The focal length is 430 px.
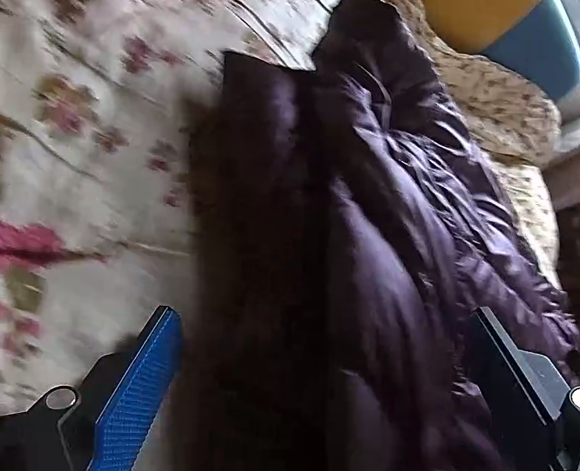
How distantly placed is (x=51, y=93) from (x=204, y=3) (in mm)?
116

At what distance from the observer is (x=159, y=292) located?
0.127 metres

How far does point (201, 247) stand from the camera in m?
0.146

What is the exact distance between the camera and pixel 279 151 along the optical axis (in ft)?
0.498

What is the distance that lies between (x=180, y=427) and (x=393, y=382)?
0.064 metres

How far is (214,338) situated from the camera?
13.6 cm

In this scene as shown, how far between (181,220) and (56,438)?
0.091 meters

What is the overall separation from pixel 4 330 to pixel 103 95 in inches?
3.43

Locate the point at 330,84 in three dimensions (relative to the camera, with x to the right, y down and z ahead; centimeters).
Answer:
(1.6, -6.3, 17.0)

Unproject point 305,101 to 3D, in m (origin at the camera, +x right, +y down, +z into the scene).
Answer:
(0.006, -0.054, 0.167)

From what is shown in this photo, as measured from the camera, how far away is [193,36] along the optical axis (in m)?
0.182

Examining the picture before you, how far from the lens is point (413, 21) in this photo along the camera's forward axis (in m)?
0.883

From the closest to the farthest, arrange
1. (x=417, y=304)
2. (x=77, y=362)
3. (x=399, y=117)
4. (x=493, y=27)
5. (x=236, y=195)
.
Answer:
(x=77, y=362) → (x=417, y=304) → (x=236, y=195) → (x=399, y=117) → (x=493, y=27)

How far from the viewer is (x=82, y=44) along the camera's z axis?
133 millimetres

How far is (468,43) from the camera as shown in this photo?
0.997 meters

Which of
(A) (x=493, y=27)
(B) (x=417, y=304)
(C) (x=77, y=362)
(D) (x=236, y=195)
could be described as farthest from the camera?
(A) (x=493, y=27)

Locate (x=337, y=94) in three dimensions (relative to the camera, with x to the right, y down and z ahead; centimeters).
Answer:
(1.9, -5.6, 16.4)

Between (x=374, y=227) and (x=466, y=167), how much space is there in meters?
0.123

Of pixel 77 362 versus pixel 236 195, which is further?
pixel 236 195

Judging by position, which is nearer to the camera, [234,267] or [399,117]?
[234,267]

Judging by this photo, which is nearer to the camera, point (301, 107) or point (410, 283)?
point (410, 283)

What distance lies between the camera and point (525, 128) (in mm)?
1144
